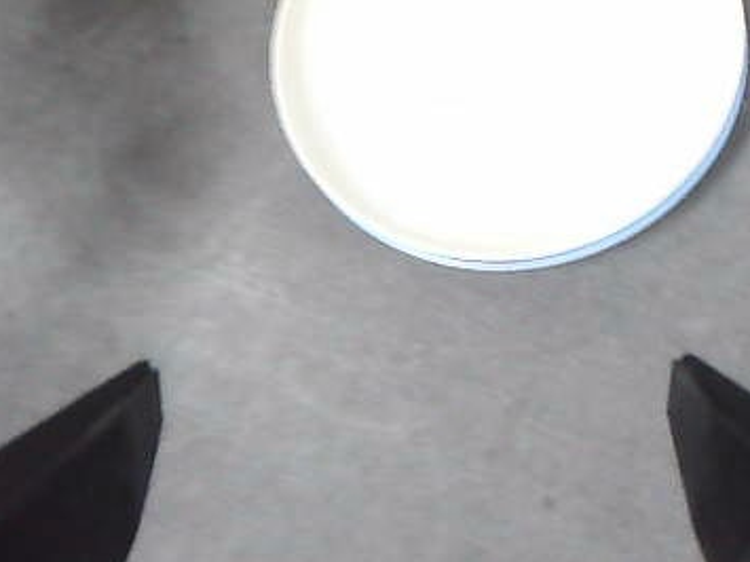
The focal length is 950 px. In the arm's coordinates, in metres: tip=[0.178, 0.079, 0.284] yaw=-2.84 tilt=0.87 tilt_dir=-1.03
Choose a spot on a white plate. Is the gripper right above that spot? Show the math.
White plate: at (508, 47)
Spot straight below the gripper: (598, 558)
Offset right in the picture ≈ -0.022 m
Offset up in the picture ≈ 0.214 m
Picture right, in the arm's axes = (cos(yaw), sin(yaw)) = (cos(-2.84), sin(-2.84)) = (-0.955, -0.297)
Picture up, in the arm's axes = (-sin(yaw), cos(yaw)) = (0.297, -0.955)
Move = offset right * picture right + offset up * picture up = -0.022 * (-0.955, -0.297) + 0.214 * (0.297, -0.955) = (0.085, -0.198) m
New position = tip + move = (0.178, 0.079) + (0.085, -0.198) = (0.263, -0.119) m
Distance to move = sqrt(0.085^2 + (-0.198)^2) = 0.215 m
Lined up (within 0.02 m)? 0.215 >= 0.02, so no
